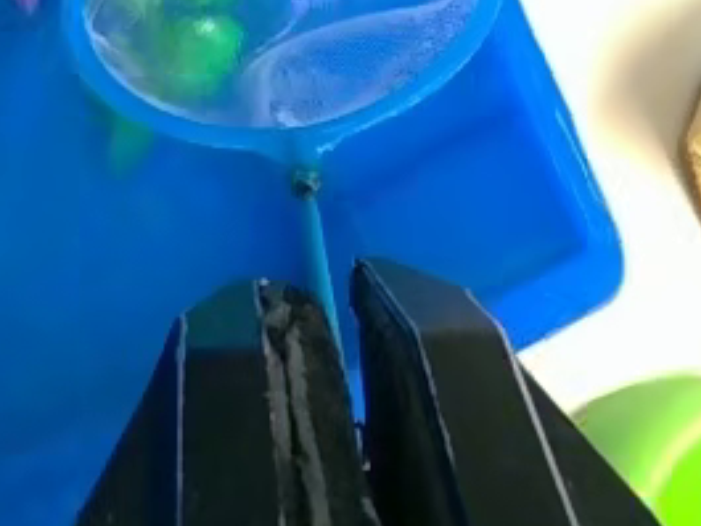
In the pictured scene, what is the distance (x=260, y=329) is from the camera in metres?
0.078

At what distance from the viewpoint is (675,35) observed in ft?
1.169

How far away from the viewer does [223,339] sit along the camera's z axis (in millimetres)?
76

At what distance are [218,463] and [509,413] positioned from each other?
20 mm

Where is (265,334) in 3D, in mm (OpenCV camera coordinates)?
(-6, 5, 78)

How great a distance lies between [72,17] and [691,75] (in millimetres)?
240

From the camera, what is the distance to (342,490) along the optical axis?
0.221 feet

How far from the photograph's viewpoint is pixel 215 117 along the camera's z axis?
0.551ft

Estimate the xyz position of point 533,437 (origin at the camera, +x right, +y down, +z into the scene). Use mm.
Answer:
(12, 11, 69)

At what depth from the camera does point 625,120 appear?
0.330 metres

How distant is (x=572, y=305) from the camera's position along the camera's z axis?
0.185 meters

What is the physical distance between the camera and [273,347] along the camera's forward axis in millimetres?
77

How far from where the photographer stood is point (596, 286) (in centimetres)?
18.7

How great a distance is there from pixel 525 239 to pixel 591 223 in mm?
12

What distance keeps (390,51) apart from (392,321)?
0.101m

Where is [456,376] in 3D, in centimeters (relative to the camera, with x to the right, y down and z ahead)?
(0.7, 0.8, 7.2)
